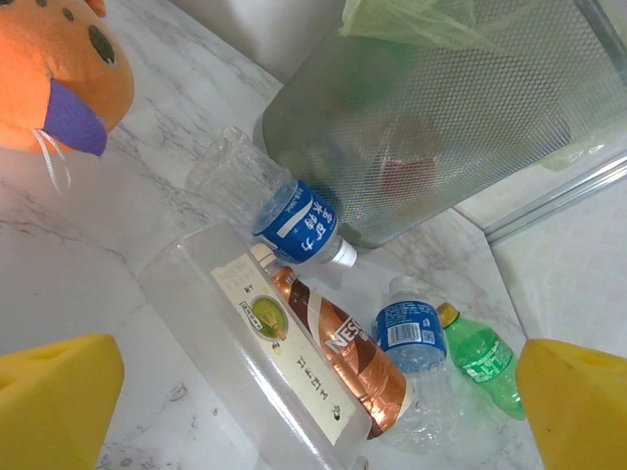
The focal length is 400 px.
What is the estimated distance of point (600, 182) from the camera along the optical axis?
2.424 feet

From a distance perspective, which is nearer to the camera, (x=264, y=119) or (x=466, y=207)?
(x=264, y=119)

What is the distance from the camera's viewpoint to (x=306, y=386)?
9.19 inches

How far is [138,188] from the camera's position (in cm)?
29.3

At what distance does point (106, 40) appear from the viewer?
0.230 meters

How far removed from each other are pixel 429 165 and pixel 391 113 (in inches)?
2.20

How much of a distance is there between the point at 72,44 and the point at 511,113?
28.2 cm

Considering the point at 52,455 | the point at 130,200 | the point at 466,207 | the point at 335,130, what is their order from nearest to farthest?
the point at 52,455 < the point at 130,200 < the point at 335,130 < the point at 466,207

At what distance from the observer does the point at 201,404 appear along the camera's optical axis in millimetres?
245

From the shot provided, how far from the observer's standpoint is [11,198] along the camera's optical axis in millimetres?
228

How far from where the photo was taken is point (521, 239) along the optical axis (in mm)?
838

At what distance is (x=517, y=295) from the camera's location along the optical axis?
78.7 cm

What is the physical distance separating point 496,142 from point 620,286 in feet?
1.808

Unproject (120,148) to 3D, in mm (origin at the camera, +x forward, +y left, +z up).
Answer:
(300, 147, 66)

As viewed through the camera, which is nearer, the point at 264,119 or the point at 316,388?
the point at 316,388

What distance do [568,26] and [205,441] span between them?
0.335 m

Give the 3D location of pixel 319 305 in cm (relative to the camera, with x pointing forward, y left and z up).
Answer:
(29.3, -0.4, -5.2)
